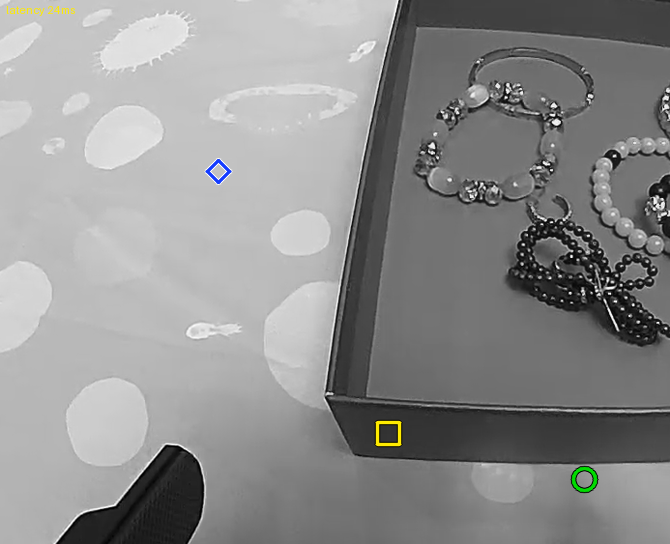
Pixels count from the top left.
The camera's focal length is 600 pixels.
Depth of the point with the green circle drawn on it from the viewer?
16.7 cm
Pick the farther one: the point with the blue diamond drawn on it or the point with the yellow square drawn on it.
The point with the blue diamond drawn on it
